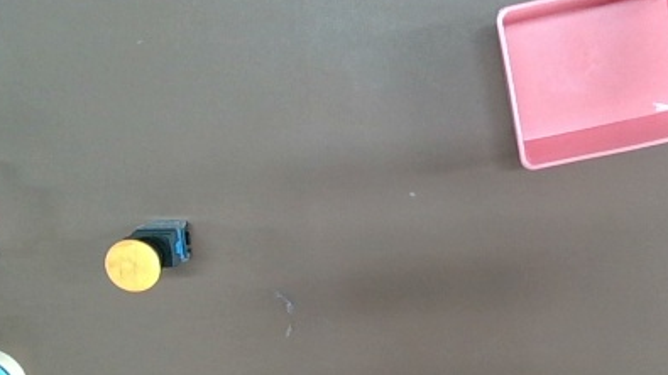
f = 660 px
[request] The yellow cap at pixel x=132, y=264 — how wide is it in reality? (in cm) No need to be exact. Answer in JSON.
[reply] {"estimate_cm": 4}
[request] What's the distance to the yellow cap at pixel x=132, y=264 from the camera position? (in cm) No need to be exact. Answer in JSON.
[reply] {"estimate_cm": 47}
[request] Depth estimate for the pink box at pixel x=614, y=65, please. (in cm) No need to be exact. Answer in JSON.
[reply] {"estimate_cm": 50}
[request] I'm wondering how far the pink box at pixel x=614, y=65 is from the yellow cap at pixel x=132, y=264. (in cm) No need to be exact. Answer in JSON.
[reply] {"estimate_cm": 39}
